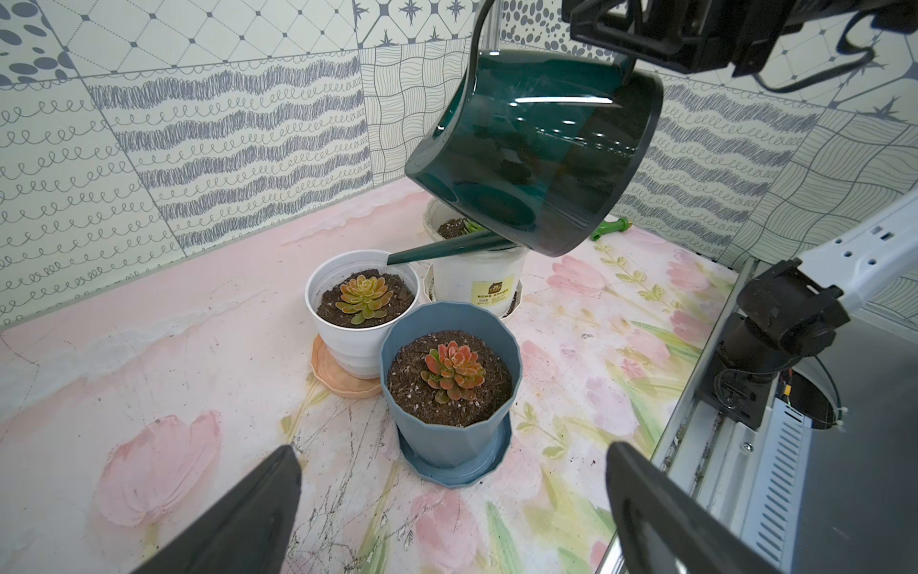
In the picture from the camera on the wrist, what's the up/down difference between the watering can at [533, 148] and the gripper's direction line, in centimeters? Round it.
6 up
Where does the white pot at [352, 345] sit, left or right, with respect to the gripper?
left
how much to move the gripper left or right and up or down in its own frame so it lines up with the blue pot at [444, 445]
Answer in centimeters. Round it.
1 left; 16 down
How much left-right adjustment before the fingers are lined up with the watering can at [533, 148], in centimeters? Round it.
6 right
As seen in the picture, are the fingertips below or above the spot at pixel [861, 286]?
below
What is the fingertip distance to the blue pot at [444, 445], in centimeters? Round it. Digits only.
20
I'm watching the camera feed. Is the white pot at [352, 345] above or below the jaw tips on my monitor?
above
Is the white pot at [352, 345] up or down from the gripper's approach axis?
down
